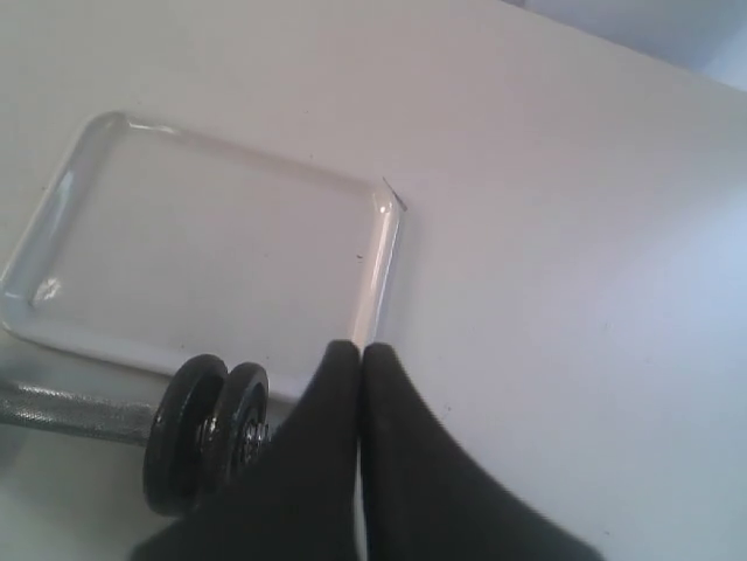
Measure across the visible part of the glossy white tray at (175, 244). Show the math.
True size ≈ 29.5 cm
Opposite edges: (35, 216), (378, 308)
Size in pixels = √((378 - 35)² + (308 - 216)²) = 355 px
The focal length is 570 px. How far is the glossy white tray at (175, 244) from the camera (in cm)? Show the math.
Distance from the camera = focal length · true size / size in pixels = 570 · 29.5 / 355 = 47.4 cm
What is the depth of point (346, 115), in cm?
58.3
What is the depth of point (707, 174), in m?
0.626
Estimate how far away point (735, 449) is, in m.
0.492
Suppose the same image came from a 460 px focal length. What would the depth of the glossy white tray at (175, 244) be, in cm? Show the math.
Distance from the camera = focal length · true size / size in pixels = 460 · 29.5 / 355 = 38.2 cm
